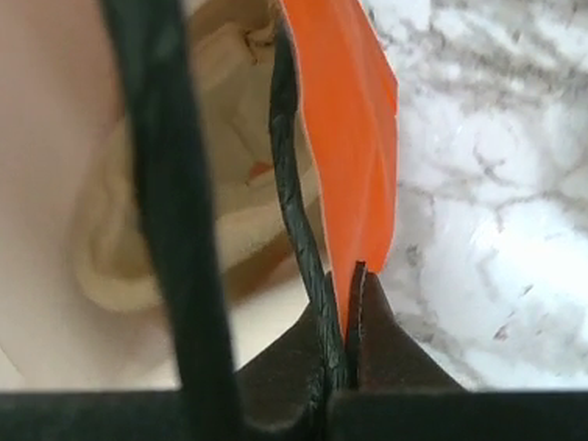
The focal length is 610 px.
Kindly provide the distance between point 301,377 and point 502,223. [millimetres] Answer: 300
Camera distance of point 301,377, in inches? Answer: 3
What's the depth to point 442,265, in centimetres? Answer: 36
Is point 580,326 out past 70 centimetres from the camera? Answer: no
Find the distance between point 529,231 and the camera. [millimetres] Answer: 355
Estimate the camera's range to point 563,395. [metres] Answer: 0.03
